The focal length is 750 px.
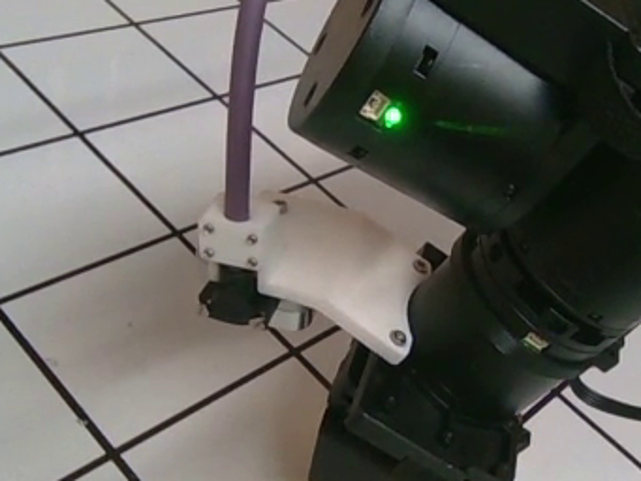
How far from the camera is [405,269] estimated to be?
0.255 m

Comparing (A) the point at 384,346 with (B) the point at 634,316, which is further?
(A) the point at 384,346

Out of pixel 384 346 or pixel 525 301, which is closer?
pixel 525 301

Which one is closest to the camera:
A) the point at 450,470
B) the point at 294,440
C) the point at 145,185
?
the point at 450,470

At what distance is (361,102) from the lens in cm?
16.9

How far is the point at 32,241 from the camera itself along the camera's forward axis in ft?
1.312

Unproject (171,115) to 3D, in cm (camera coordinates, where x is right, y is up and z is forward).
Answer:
(-9.3, 7.9, 50.4)

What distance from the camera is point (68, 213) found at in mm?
420

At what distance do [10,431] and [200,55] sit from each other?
327mm

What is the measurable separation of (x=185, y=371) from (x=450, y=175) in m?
0.213

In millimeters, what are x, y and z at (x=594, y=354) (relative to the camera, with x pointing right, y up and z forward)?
(84, -35, 219)

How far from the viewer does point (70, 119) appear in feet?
1.575

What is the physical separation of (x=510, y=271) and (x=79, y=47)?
41.7 centimetres

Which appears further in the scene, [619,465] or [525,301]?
[619,465]

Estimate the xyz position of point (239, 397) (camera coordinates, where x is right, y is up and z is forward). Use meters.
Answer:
(-0.037, -0.073, 0.348)

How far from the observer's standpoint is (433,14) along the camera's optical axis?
0.532 feet

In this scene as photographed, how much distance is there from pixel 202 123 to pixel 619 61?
37.0cm

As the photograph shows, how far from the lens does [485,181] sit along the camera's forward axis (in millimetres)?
181

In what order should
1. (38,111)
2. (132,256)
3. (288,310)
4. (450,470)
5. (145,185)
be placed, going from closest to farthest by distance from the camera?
(450,470)
(288,310)
(132,256)
(145,185)
(38,111)

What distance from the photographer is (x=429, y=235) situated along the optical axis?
1.519 feet

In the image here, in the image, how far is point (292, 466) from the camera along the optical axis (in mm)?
325

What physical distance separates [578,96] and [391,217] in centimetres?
30.0
